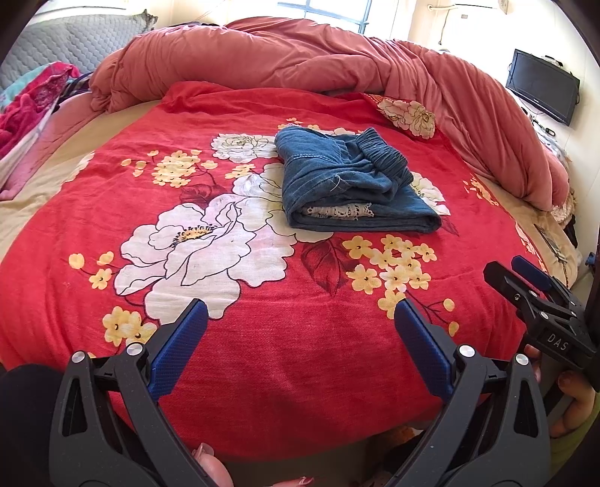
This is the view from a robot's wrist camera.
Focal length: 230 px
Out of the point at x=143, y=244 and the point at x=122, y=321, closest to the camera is the point at x=122, y=321.
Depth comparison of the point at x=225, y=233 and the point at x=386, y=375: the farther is the point at x=225, y=233.
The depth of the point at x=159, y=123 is 360 millimetres.
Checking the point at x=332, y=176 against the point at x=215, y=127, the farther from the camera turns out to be the point at x=215, y=127.
